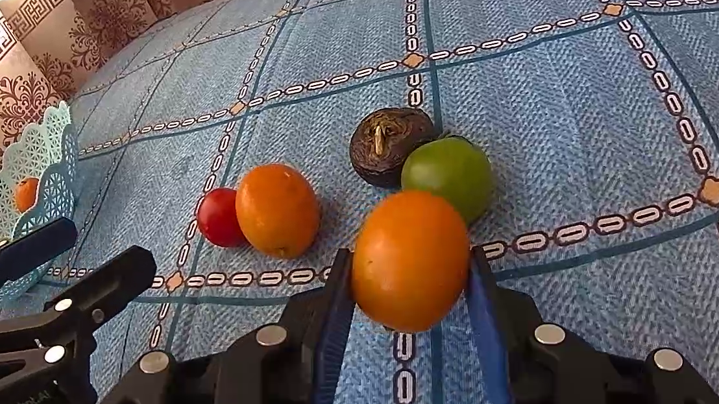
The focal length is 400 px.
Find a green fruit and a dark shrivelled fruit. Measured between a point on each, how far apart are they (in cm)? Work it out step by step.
Green fruit: pixel (448, 166), depth ≈ 14.4 cm
Dark shrivelled fruit: pixel (383, 141), depth ≈ 16.9 cm
Gap across the image ≈ 2.7 cm
Depth gap = 16.9 − 14.4 = 2.5 cm
Straight-line distance = √(gap across the image² + depth gap²) = √(2.7² + 2.5²) = 3.7 cm
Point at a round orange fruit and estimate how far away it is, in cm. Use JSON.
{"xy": [412, 246], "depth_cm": 10.8}
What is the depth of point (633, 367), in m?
0.07
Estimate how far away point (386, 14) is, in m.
0.28
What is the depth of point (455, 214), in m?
0.12
